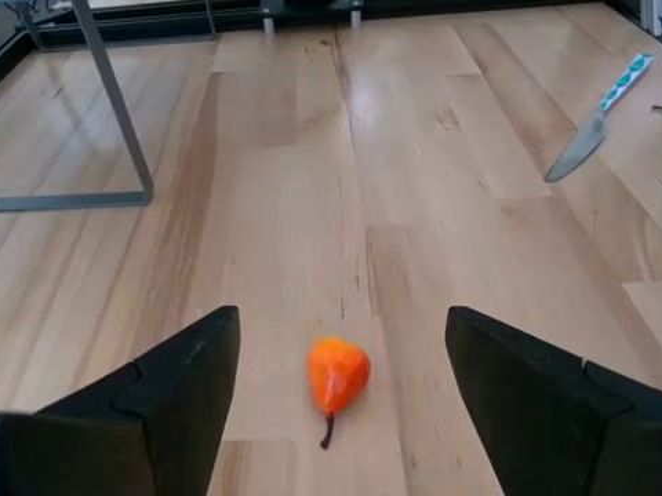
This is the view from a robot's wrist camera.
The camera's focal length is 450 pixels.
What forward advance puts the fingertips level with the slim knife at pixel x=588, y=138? 266 mm
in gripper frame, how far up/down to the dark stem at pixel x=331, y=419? down by 90 mm
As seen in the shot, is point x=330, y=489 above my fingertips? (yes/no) no
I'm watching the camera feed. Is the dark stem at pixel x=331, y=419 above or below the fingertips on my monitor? below
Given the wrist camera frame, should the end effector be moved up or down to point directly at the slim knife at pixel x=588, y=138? up
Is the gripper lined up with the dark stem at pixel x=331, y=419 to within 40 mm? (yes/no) no
